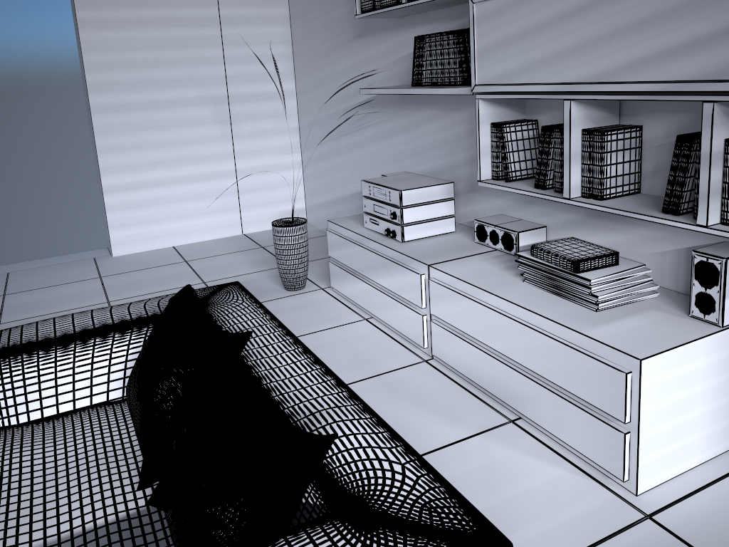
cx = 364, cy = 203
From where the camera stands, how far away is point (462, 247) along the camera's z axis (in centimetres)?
306

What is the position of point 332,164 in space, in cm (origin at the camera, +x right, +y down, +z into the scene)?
(-25, -31, 500)

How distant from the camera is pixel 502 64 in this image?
2553mm

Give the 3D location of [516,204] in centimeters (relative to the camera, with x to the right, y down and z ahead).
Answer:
(74, 0, 306)

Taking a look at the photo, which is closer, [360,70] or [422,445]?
[422,445]

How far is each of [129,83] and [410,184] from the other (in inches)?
107

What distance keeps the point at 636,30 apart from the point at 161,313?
1.81 meters

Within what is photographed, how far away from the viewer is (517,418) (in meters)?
2.37

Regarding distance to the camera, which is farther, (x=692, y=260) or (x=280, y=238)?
(x=280, y=238)

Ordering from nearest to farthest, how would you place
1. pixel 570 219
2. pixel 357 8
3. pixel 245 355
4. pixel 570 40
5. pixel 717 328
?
pixel 245 355 → pixel 717 328 → pixel 570 40 → pixel 570 219 → pixel 357 8

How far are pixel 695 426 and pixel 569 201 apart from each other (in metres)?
0.85

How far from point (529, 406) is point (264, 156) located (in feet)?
12.0

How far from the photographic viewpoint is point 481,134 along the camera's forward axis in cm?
279

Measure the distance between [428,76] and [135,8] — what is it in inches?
109

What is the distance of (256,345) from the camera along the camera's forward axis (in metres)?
1.85

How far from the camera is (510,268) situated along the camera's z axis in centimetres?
270

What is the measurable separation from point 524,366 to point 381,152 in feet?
7.31

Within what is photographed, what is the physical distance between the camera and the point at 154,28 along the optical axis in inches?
192

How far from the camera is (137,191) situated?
500 centimetres

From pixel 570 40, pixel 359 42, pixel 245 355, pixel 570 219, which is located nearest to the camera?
pixel 245 355

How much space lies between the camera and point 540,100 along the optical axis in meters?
2.79

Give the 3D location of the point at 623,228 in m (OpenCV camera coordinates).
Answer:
(1.03, 0.10, 2.50)

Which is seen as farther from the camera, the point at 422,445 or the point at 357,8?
the point at 357,8
